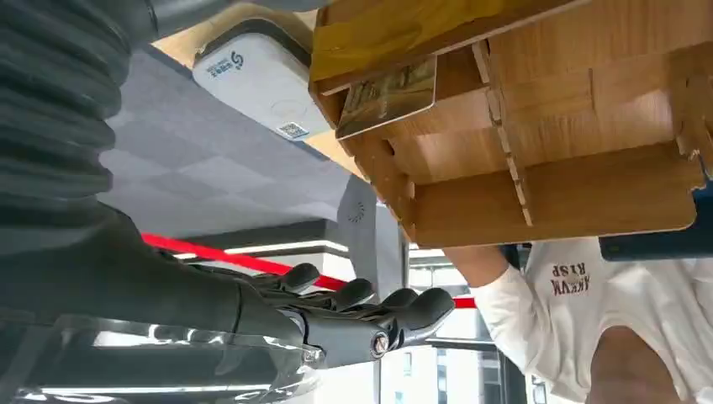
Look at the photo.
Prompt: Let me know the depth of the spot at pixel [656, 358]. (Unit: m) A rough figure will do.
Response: About 0.63 m

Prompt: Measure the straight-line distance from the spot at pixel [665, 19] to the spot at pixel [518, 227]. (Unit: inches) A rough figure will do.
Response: About 6 in

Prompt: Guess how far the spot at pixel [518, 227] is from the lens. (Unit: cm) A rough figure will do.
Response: About 28 cm

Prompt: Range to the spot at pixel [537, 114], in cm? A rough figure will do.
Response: About 23 cm

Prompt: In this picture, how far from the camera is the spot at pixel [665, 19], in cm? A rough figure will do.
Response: About 16 cm

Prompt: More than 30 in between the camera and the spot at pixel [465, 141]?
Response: No

